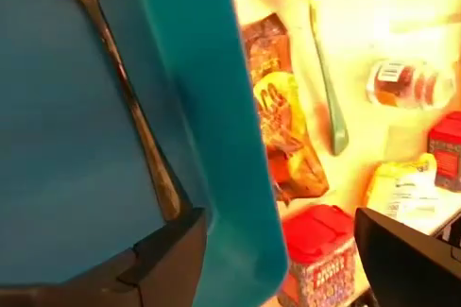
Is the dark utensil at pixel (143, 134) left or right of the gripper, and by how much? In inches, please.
Compared with the fingertips, the dark utensil at pixel (143, 134) sits off to the side by 2.8 inches to the left.
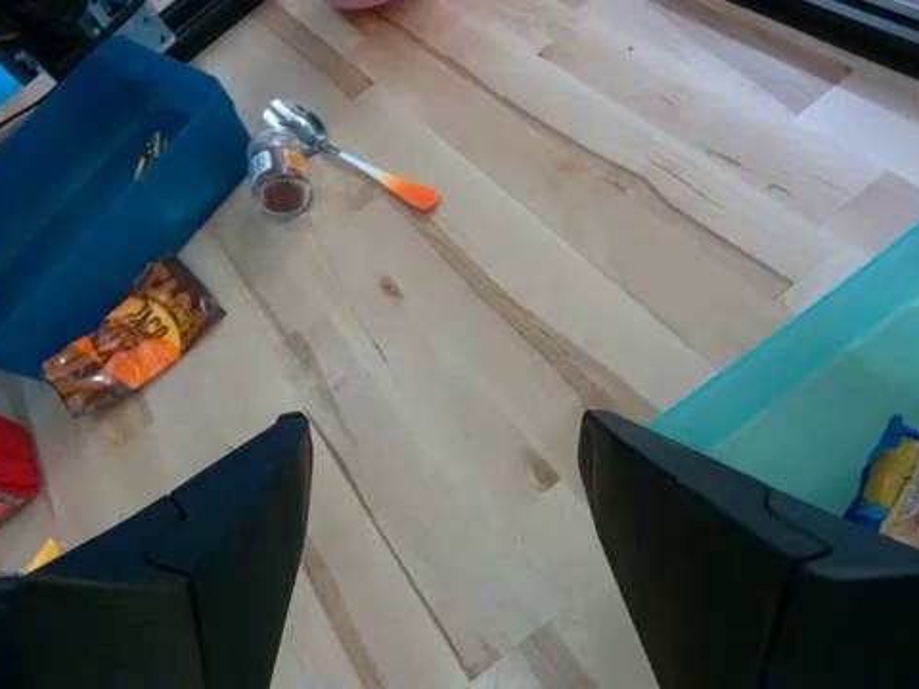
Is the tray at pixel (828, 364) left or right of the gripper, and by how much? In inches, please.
Compared with the fingertips, the tray at pixel (828, 364) sits off to the side by 7.0 inches to the right.
